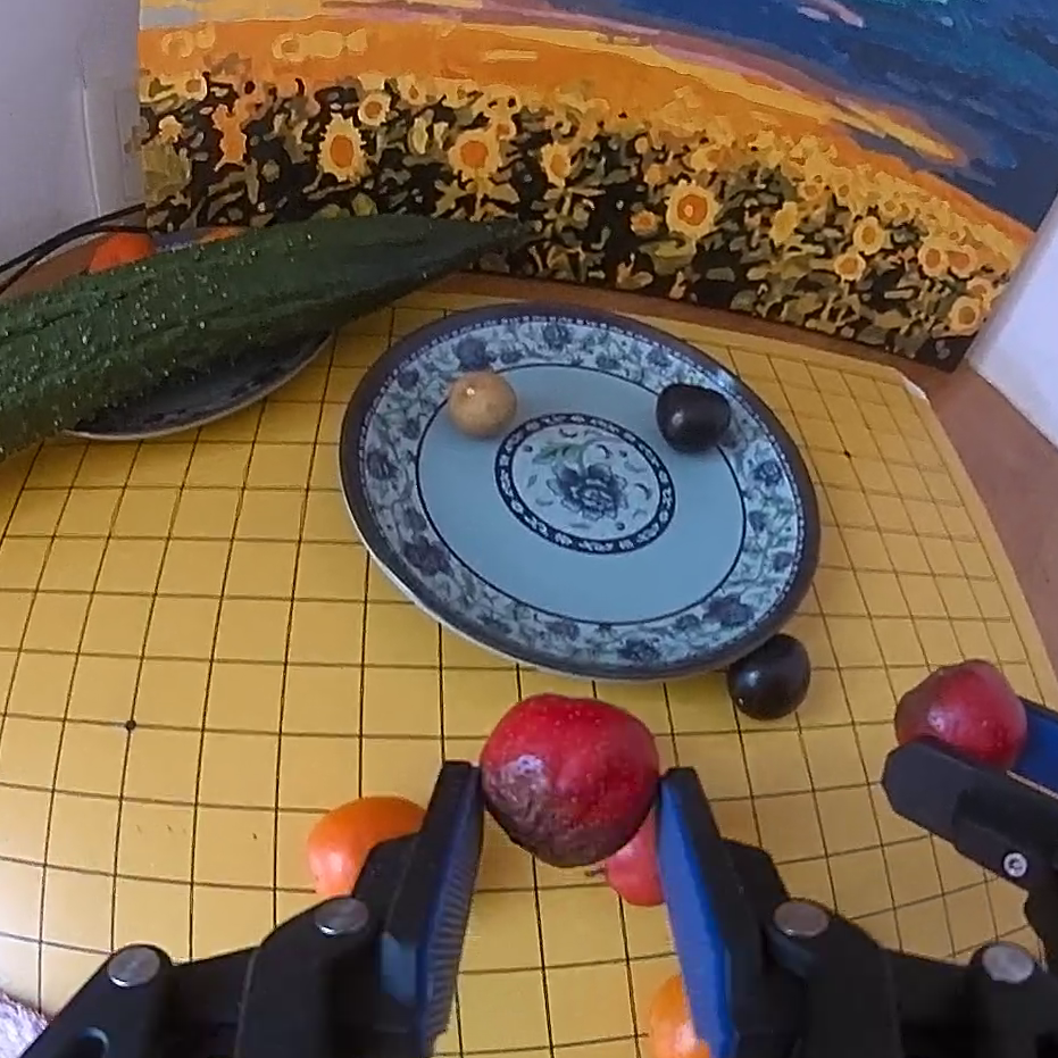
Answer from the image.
In a left-right flipped copy of this picture, which side would the sunflower-field painting be on relative to the bruised red fruit seen at (568, 765), left or right? left
Suppose the image is rotated 180 degrees. Which of the sunflower-field painting or the bruised red fruit seen at (568, 765) would end up nearer the top edge? the bruised red fruit
Scanning the photo from its left edge to its right, does the centre come before or after the sunflower-field painting? before
Which way does the dark purple round fruit seen at (771, 679) travel if it's shoved outward, away from the photo's middle, right or left? right
Between saying the yellow gridded board seen at (171, 657) is on the photo's right and saying it is on the photo's left, which is the mistake, the first or the second? the first
With one ping from a sonar on the camera, would it pick up the echo off the sunflower-field painting after the one off the bruised red fruit seen at (568, 765)? yes
